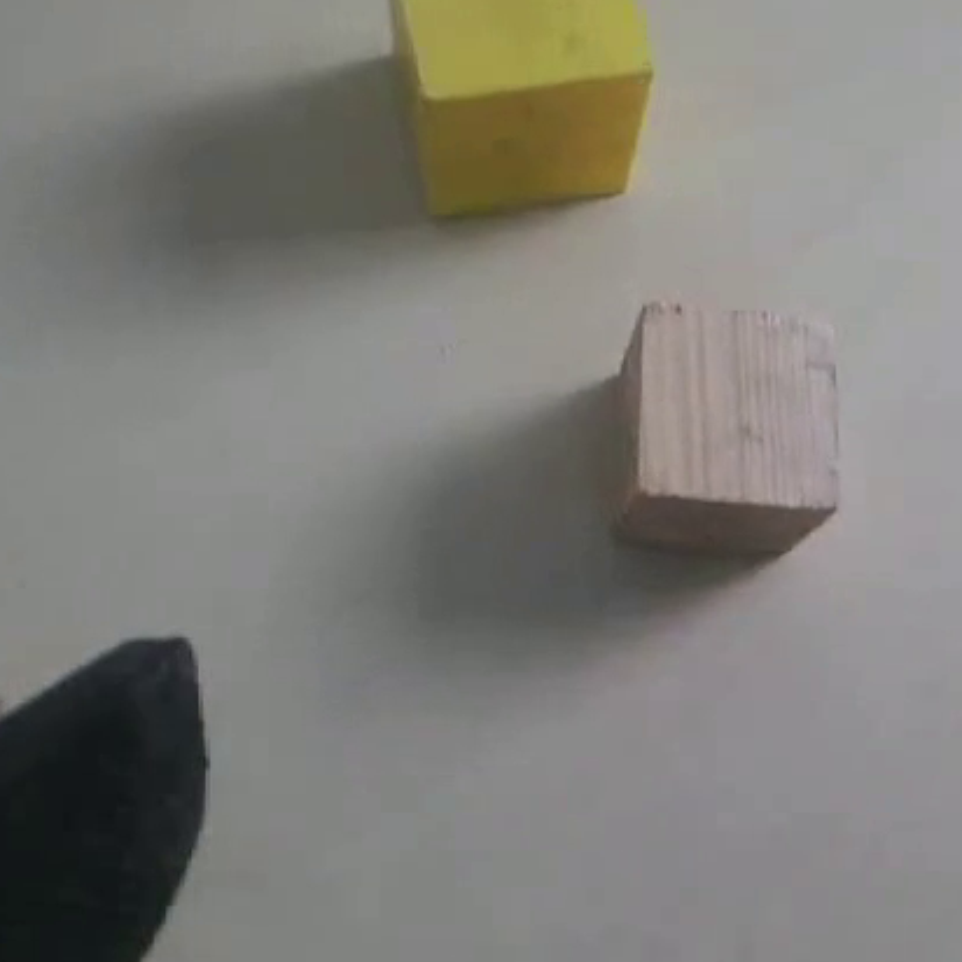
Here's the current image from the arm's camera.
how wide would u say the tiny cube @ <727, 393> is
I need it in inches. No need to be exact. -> Something like 2 in.
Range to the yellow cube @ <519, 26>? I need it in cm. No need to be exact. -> Close to 29 cm.
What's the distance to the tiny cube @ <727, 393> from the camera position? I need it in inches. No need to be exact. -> Maybe 11 in.
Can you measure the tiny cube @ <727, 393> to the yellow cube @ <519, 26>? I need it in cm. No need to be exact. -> My estimate is 11 cm.
